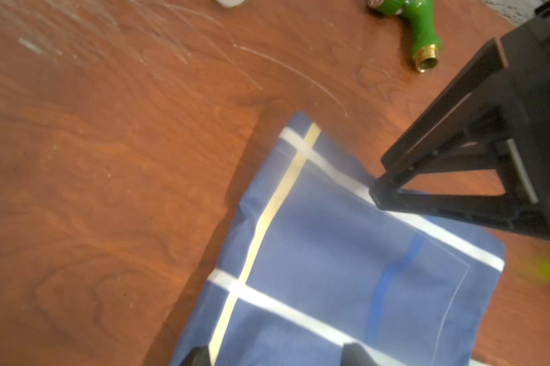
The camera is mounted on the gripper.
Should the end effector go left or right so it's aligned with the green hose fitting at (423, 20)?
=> right
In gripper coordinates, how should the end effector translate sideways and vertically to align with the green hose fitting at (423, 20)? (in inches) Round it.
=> 6 in right; 5 in up
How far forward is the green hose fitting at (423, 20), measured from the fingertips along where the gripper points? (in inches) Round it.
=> approximately 10 in
